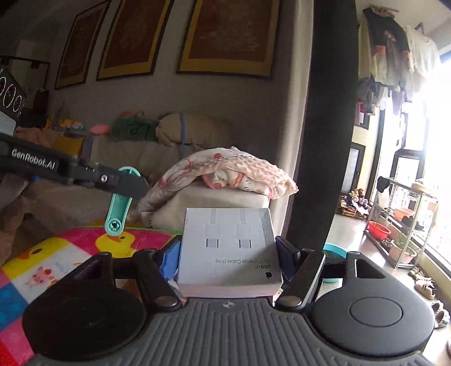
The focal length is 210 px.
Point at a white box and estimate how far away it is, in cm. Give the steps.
Pixel: (229, 258)
Edge pixels: (180, 253), (276, 253)
Size in pixels = 276 - 180 = 96 px
True size ≈ 5.4 cm
Distance = focal length × true size / size in pixels = 210 × 5.4 / 96 = 11.8 cm
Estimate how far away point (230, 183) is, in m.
0.60
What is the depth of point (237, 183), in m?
0.60
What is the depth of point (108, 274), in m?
0.07
